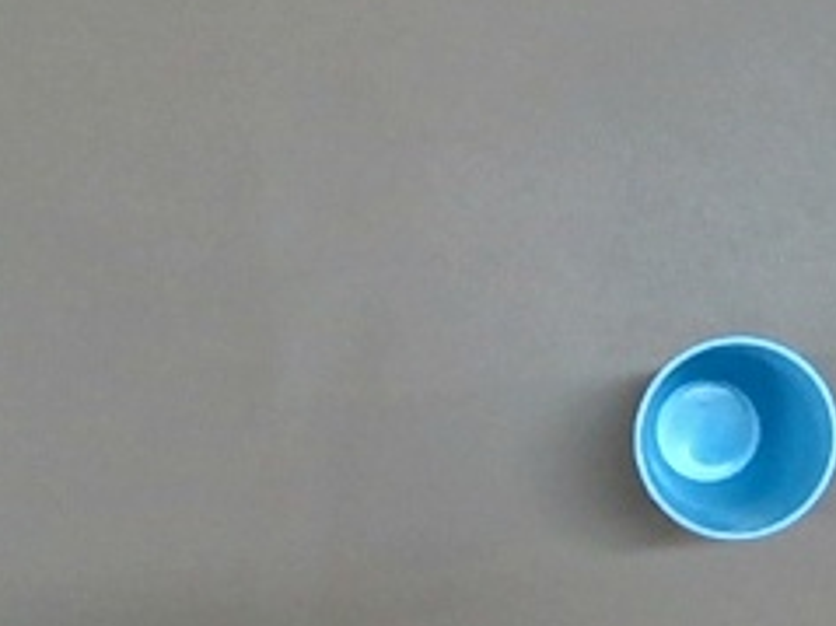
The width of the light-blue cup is 9.4 cm.
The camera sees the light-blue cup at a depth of 62.7 cm.
